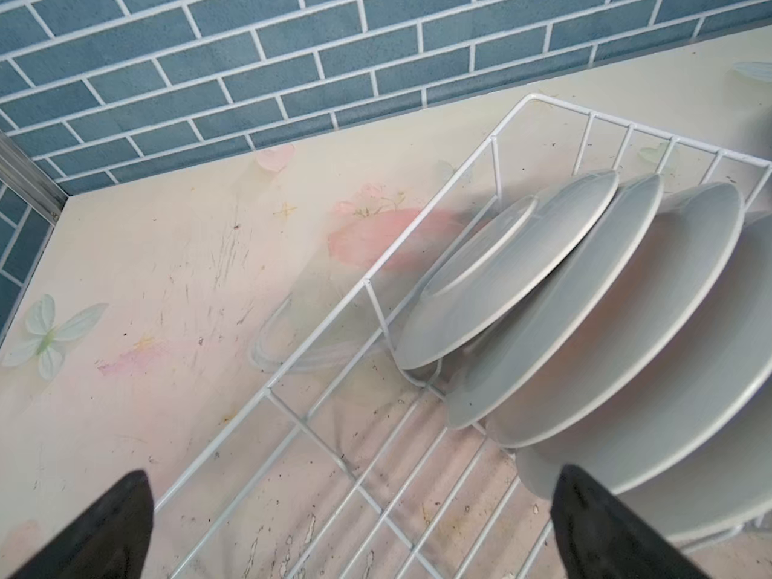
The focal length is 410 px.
Operator: The white-backed plate located at (544, 318) - right of the hand or not? Write 1 for yes and 0 for no.
Robot: 1
Operator: Advance the TCP 20 cm along its approach direction: would it remain short of the white-backed plate located at (544, 318)? Write 1 for yes and 0 for no.
Robot: 0
